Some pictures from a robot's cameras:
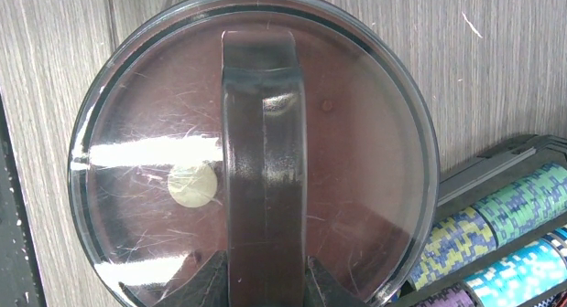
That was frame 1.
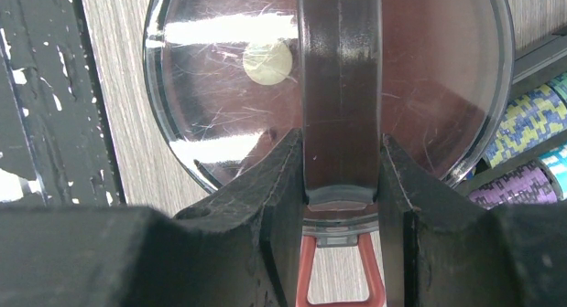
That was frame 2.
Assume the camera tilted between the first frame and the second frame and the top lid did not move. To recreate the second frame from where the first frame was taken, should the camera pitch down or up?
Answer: down
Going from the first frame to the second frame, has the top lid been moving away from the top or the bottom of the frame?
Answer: the bottom
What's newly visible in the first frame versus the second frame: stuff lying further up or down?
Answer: up
